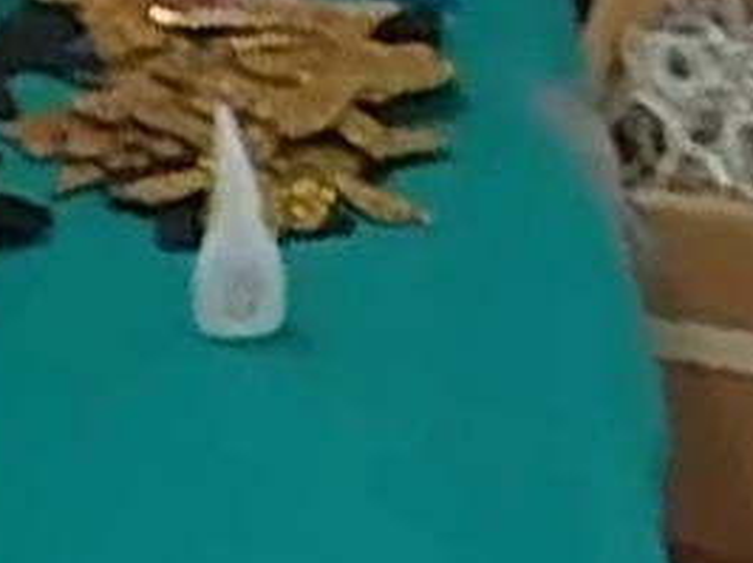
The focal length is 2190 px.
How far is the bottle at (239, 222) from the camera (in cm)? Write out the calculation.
Endpoints: (226, 103), (226, 340)
Real size ≈ 8.7 cm
Size in pixels = 340 − 103 = 237 px
Distance from the camera = focal length × real size / size in pixels = 2190 × 8.7 / 237 = 80.4 cm
